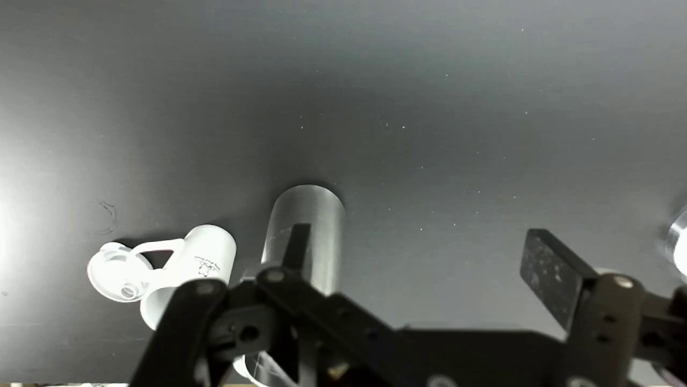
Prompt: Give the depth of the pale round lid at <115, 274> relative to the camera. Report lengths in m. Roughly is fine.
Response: 0.55 m.

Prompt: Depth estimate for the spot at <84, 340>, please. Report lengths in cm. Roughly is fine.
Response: Close to 64 cm.

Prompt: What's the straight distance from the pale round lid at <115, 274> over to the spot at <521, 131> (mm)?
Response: Roughly 572 mm in a straight line.

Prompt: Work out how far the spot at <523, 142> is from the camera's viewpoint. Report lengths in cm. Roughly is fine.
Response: It's roughly 48 cm from the lens.

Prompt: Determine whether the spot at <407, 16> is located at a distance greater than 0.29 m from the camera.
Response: Yes.

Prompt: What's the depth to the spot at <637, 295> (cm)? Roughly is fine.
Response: Approximately 11 cm.

